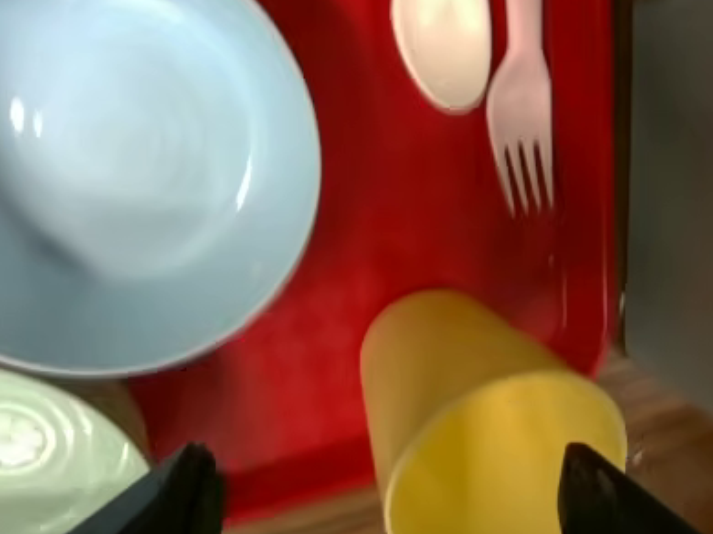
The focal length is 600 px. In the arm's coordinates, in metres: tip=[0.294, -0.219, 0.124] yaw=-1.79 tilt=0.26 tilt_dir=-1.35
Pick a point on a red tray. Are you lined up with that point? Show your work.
Red tray: pixel (375, 207)
Where the gripper would land: (306, 236)
Gap right in the image ~ 0.026 m
Gap up in the image ~ 0.009 m
Image right, in the arm's axes = (cos(yaw), sin(yaw)) = (cos(-1.79), sin(-1.79)) = (-0.217, -0.976)
Image up, in the arm's axes = (-sin(yaw), cos(yaw)) = (0.976, -0.217)
Move = gap right * image right + gap up * image up = 0.026 * (-0.217, -0.976) + 0.009 * (0.976, -0.217) = (0.003, -0.027) m
New position = tip + move = (0.294, -0.219) + (0.003, -0.027) = (0.297, -0.246) m
Length of the move = sqrt(0.003**2 + (-0.027)**2) = 0.027 m
Lined up (within 0.02 m)? 0.027 >= 0.02, so no
